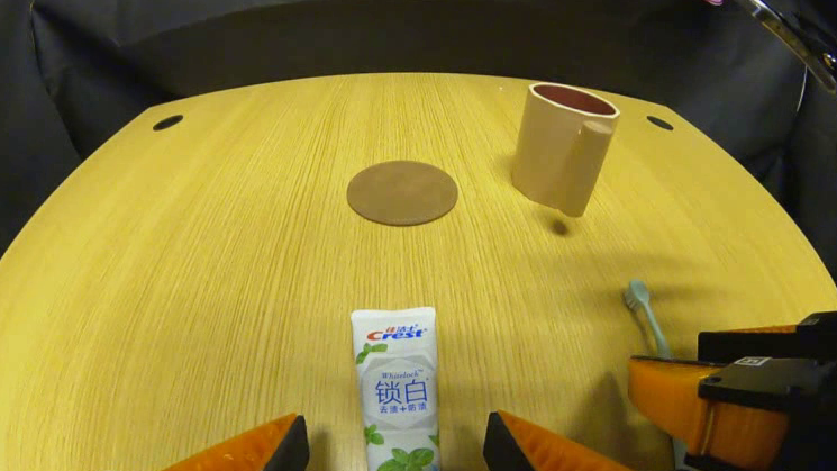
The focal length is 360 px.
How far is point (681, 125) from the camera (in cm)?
41.8
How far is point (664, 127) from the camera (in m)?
0.39
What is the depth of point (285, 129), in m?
0.35
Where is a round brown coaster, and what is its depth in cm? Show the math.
Location: (401, 195)
Opposite edges: (347, 193), (457, 193)
Span in pixels = 457 − 347 = 110 px
Physical span ≈ 8.6 cm
Distance = focal length × physical span ÷ span in pixels = 360 × 8.6 ÷ 110 = 28.1 cm
